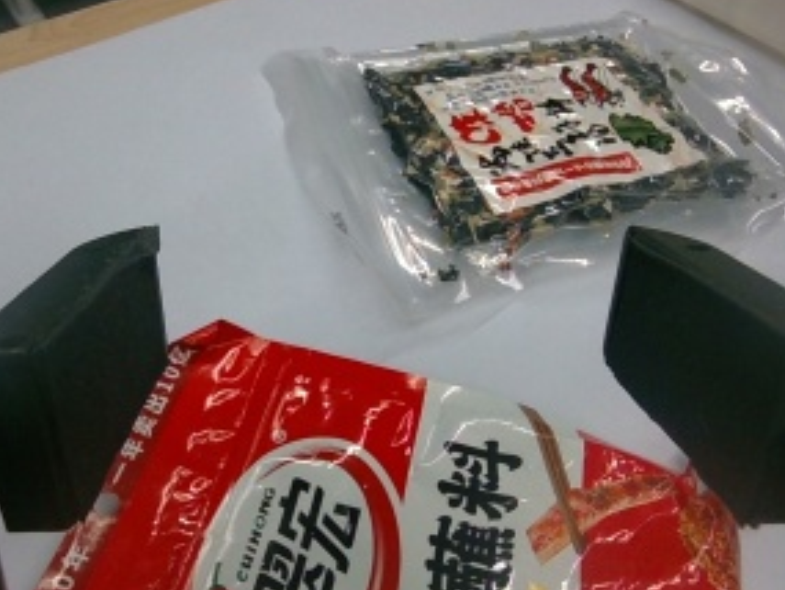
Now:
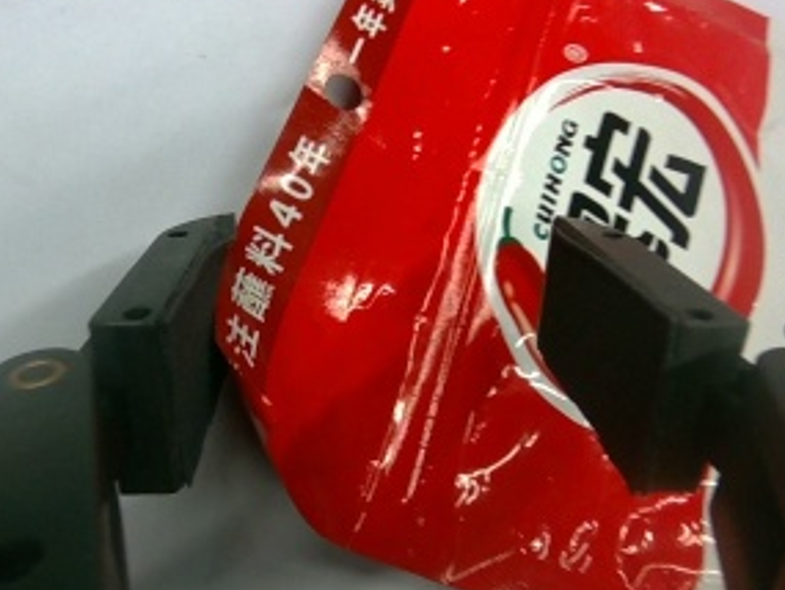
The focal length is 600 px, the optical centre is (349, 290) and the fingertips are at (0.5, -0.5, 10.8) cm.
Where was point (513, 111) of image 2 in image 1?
[231, 488]
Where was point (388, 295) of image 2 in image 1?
out of view
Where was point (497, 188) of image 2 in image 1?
[213, 549]
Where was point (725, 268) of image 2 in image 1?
[372, 585]
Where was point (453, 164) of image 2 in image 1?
[183, 536]
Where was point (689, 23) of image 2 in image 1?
[363, 398]
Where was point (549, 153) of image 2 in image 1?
[254, 514]
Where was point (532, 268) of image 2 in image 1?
out of view
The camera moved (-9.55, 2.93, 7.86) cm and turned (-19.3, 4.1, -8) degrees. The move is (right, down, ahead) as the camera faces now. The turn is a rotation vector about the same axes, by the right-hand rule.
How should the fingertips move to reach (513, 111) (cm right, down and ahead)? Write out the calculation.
Same point in image 1: (231, 488)
Lens distortion: small
Corrected for the turn = (231, 488) rotated by (19.3, -4.1, 8) degrees = (180, 261)
Disparity in x = 180 - 513 = -333 px
Pixels from centre = 180 - 349 = -169 px
Depth = (focal length * move right - pixels from centre * move ahead) / disparity = (600 * (-9.55) - (-169) * 7.86) / (-333) = (-5730 - (-1328.34)) / (-333) = -4401.66 / (-333) = 13.2 cm
Right of the camera = (x - centre x) * depth / focal length = (513 - 349) * 13.2 / 600 = 3.6 cm
Down from the camera = (y - centre y) * depth / focal length = (111 - 290) * 13.2 / 600 = -3.9 cm
From the fingertips = (right, down, depth) - fingertips = (3.6, -3.9, 13.2) - (0.5, -0.5, 10.8) = (3.1, -3.4, 2.4) cm
Between the fingers? no
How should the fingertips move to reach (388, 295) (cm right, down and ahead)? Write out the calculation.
Same point in image 1: out of view, so can't triangulate
Estimated depth ≈ 11.2 cm
Right of the camera = (x - centre x) * depth / focal length = (388 - 349) * 11.2 / 600 = 0.7 cm
Down from the camera = (y - centre y) * depth / focal length = (295 - 290) * 11.2 / 600 = 0.1 cm
From the fingertips = (right, down, depth) - fingertips = (0.7, 0.1, 11.2) - (0.5, -0.5, 10.8) = (0.2, 0.6, 0.4) cm
Between the fingers? yes
